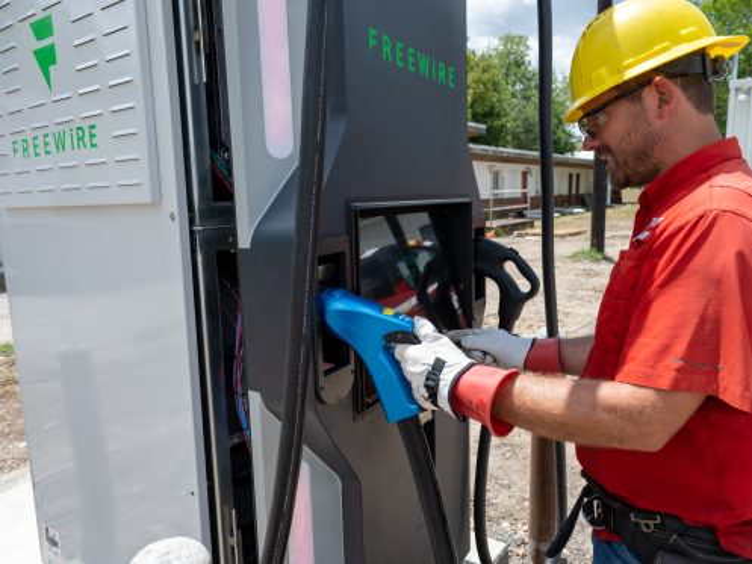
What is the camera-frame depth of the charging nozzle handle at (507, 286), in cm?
187.0
